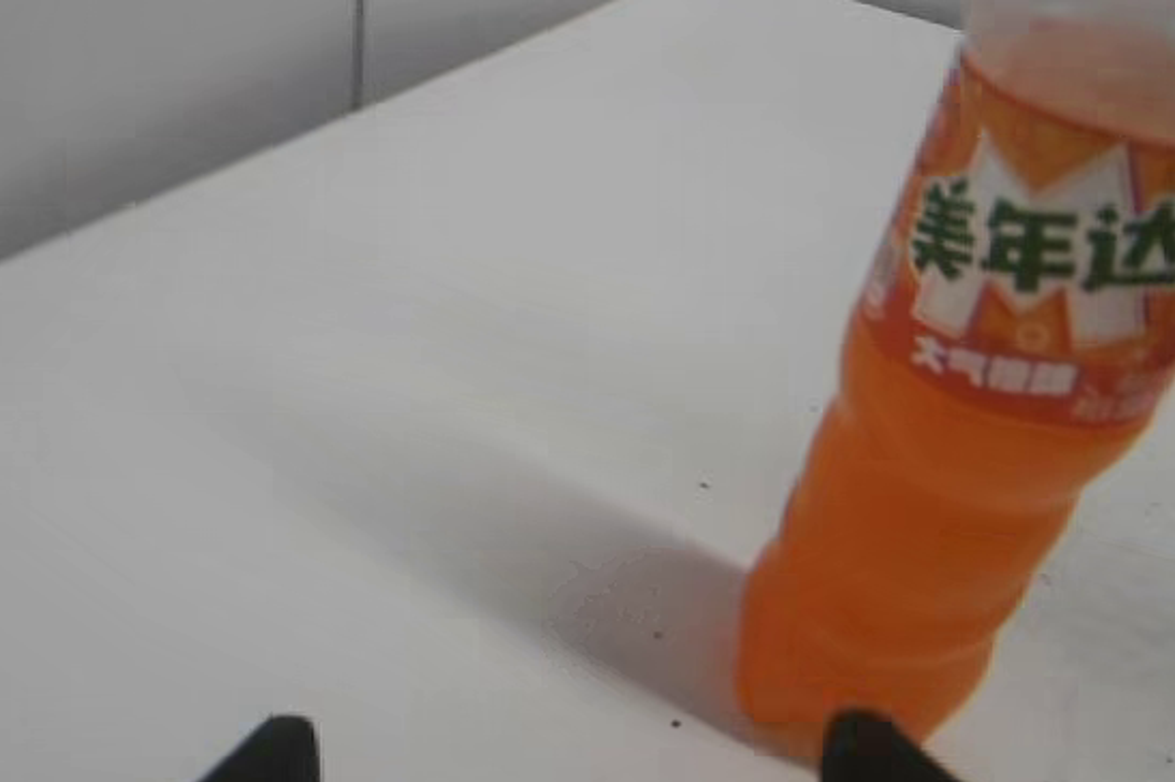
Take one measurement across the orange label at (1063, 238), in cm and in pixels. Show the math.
Real size ≈ 5.2 cm
Opposite edges: (1001, 411), (1103, 131)
Apparent size = sqrt((1103 - 1001)^2 + (411 - 131)^2) = 298 px
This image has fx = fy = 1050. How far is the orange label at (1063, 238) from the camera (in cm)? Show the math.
Depth = focal length * real size / apparent size = 1050 * 5.2 / 298 = 18.3 cm
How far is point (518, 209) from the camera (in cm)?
43.3
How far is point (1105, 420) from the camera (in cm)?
19.7
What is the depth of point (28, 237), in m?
0.406
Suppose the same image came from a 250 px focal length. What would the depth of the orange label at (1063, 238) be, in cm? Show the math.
Depth = focal length * real size / apparent size = 250 * 5.2 / 298 = 4.4 cm
